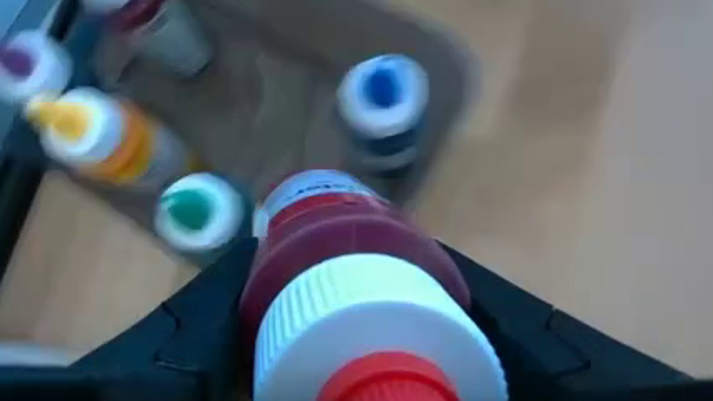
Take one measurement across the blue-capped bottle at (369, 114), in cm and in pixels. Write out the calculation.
Physical size ≈ 3.1 cm
Endpoints: (339, 114), (425, 114)
Size in pixels = 425 - 339 = 86 px
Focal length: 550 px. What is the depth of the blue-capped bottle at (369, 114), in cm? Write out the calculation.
Distance from the camera = focal length × physical size / size in pixels = 550 × 3.1 / 86 = 19.8 cm
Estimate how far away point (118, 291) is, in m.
0.30
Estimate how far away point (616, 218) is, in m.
0.27
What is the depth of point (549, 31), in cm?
28.8
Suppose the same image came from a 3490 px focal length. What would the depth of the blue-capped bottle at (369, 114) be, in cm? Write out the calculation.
Distance from the camera = focal length × physical size / size in pixels = 3490 × 3.1 / 86 = 125.8 cm
